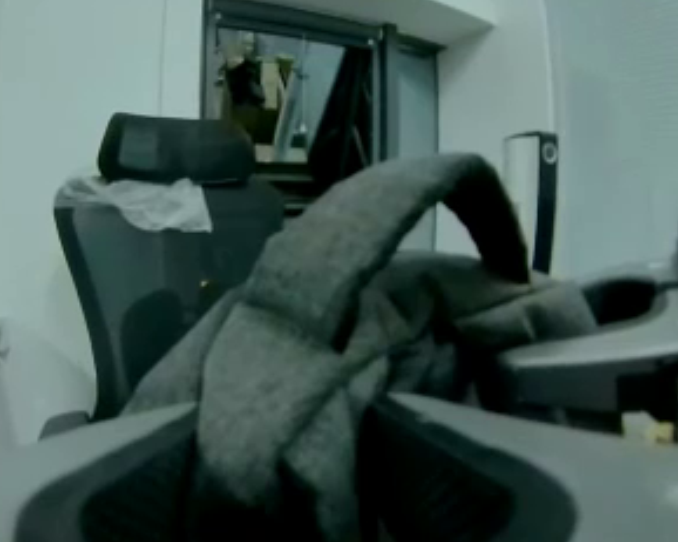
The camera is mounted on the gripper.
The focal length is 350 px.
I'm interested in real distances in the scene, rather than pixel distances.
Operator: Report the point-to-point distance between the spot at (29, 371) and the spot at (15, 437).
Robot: It comes to 10.7 in.
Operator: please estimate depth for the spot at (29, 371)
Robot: Depth: 32.2 in.
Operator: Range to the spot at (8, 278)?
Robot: It's 29.2 in away.
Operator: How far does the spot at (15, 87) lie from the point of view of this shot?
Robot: Around 24.9 in.
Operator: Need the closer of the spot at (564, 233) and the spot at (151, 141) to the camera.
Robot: It's the spot at (151, 141).
